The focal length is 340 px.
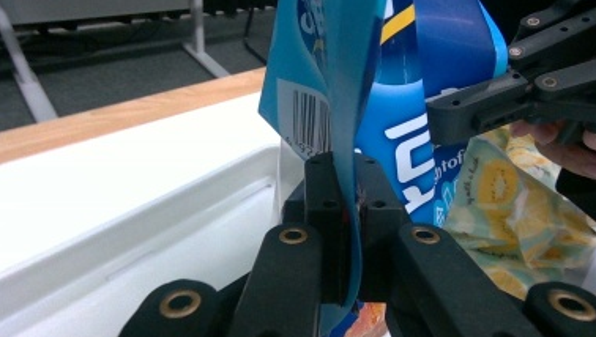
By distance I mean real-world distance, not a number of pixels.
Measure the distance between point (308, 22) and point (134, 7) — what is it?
68.48 inches

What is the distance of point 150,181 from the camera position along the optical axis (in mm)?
311

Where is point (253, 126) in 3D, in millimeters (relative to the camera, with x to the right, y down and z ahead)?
(-51, -48, 396)

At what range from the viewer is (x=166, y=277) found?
243mm

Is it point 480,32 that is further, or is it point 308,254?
point 480,32

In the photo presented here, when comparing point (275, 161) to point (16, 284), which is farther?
point (275, 161)

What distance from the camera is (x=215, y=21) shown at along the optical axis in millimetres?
2223

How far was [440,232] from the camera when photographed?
0.073 metres

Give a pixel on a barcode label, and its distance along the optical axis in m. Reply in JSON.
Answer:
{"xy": [311, 123], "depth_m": 0.133}

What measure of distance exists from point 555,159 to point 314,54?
16.4cm

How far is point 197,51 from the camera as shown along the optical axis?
1780 millimetres

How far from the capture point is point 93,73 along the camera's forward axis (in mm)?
1588

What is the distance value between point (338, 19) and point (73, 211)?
290 mm

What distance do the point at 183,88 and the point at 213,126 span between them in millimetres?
126

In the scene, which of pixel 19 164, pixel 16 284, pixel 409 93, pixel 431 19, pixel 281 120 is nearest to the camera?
pixel 409 93

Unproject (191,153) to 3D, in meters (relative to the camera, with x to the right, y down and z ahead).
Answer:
(-0.107, -0.015, 0.348)

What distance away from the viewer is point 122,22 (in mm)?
1938

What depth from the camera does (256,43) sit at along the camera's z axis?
2.046m
